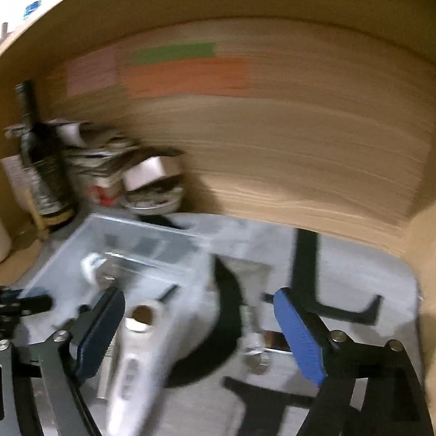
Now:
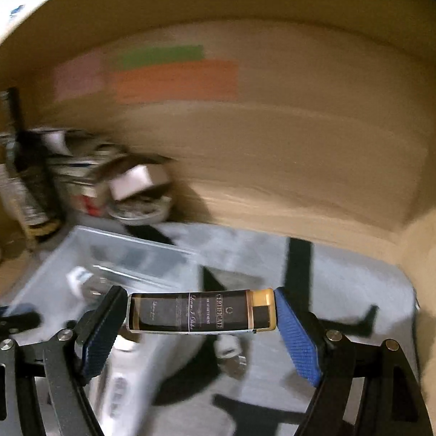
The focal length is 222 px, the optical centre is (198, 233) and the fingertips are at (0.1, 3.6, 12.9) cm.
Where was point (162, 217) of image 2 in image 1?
[173, 207]
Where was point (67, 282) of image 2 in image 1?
[81, 267]
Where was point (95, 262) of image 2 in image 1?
[108, 249]
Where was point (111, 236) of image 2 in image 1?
[126, 223]
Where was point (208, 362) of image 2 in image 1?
[220, 344]
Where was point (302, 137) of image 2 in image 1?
[310, 131]
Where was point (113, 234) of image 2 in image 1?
[128, 221]
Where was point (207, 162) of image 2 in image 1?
[218, 155]
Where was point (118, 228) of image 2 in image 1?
[131, 217]
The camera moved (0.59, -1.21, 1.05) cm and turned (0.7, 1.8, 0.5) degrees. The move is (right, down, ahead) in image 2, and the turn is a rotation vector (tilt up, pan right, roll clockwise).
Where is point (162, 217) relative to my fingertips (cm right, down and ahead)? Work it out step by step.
Match in image 1: (173, 207)
Lens distortion: small
Corrected for the turn = (173, 207) rotated by (-0.7, -1.8, -0.5) degrees = (166, 210)
Disparity in y = 210 − 217 = -7 px, too small to triangulate
Depth ≈ 35.5 cm
Right of the camera = (x − centre x) × depth / focal length = (162 − 198) × 35.5 / 222 = -5.8 cm
Down from the camera = (y − centre y) × depth / focal length = (217 − 233) × 35.5 / 222 = -2.6 cm
Offset = (right, down, depth) − fingertips = (-5.8, -2.6, 35.5) − (0.1, 3.6, 12.9) = (-5.9, -6.2, 22.6) cm
Between the fingers? no
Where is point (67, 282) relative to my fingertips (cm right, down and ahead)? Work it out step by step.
Match in image 1: (81, 267)
Lens distortion: too large to triangulate
Depth ≈ 23.9 cm
Right of the camera ≈ -16.5 cm
Down from the camera ≈ 6.1 cm
Offset = (right, down, depth) − fingertips = (-16.5, 6.1, 23.9) − (0.1, 3.6, 12.9) = (-16.6, 2.5, 11.0) cm
Between the fingers? no
